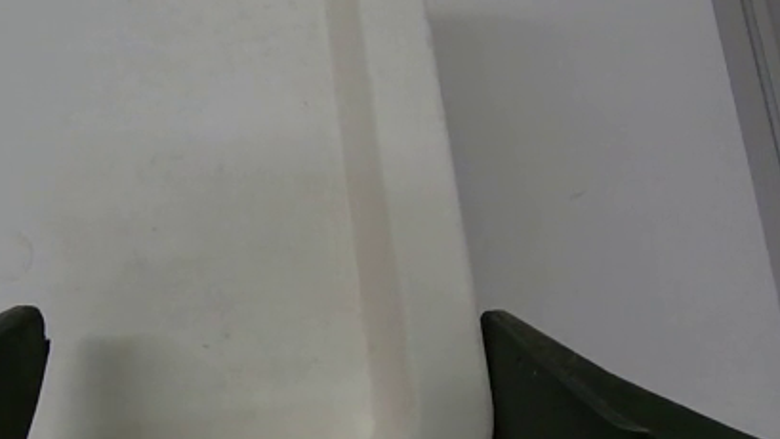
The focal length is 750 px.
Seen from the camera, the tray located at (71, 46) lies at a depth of 19.2 cm.
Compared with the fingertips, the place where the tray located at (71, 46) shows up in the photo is higher.
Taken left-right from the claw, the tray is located 5.0 cm to the left.
